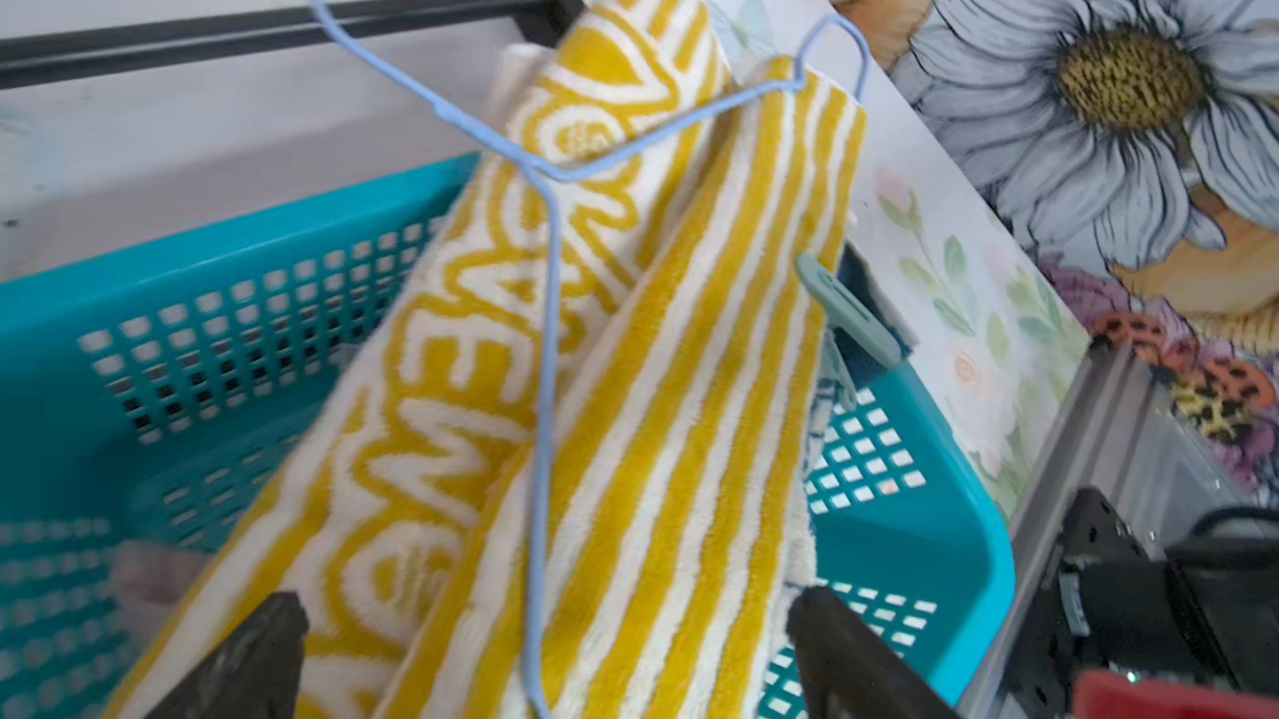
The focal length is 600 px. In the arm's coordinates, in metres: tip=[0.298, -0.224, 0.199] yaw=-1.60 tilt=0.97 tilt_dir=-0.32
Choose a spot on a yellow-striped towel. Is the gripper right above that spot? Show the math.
Yellow-striped towel: pixel (692, 419)
Spot straight below the gripper: (464, 614)
Error right in the image ~ 0.065 m
Error up in the image ~ 0.048 m
Image right, in the arm's axes = (cos(yaw), sin(yaw)) = (cos(-1.60), sin(-1.60)) = (-0.029, -1.000)
Image up, in the arm's axes = (-sin(yaw), cos(yaw)) = (1.000, -0.029)
Move = error right * image right + error up * image up = 0.065 * (-0.029, -1.000) + 0.048 * (1.000, -0.029) = (0.046, -0.066) m
Goal = tip + move = (0.298, -0.224) + (0.046, -0.066) = (0.344, -0.290) m
Length of the move = sqrt(0.046**2 + (-0.066)**2) = 0.080 m
Lined up (within 0.02 m)? 0.080 >= 0.02, so no
